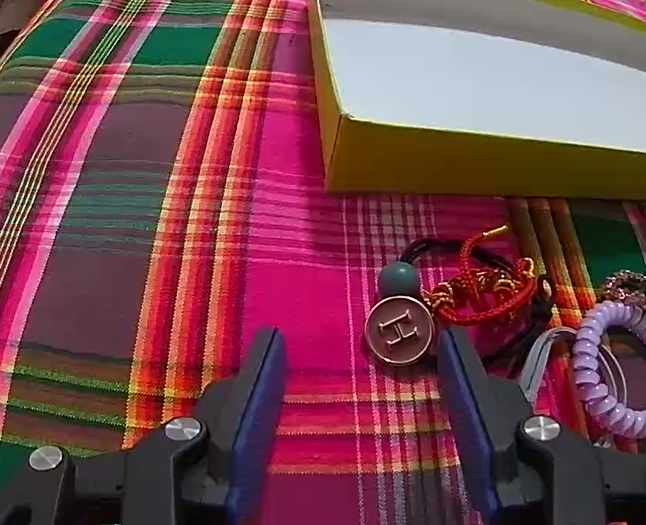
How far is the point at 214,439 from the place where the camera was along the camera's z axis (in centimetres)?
8.0

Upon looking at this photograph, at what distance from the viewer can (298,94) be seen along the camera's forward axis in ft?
0.646

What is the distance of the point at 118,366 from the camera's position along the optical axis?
12.4cm

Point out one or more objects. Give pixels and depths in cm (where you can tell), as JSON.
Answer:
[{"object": "red knotted cord", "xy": [480, 290]}, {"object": "empty yellow box", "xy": [534, 171], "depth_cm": 16.5}, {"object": "plaid blanket", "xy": [103, 217], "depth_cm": 15.0}, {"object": "purple coil bracelet", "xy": [626, 375]}]

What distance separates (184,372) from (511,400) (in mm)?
86

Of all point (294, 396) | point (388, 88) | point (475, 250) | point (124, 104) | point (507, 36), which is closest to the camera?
point (294, 396)

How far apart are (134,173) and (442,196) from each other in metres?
0.116

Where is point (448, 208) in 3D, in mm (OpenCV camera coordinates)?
(47, -20, 173)

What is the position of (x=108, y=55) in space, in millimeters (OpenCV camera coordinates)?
(-106, -97, 196)

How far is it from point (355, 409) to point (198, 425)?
5.7 cm

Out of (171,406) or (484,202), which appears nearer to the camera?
(171,406)

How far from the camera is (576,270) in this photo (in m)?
0.165

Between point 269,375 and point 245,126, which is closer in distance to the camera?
point 269,375

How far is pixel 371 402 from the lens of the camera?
0.130 meters

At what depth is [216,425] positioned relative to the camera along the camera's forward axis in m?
0.084

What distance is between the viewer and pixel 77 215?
0.487ft

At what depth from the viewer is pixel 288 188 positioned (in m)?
0.167

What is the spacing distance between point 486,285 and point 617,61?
254mm
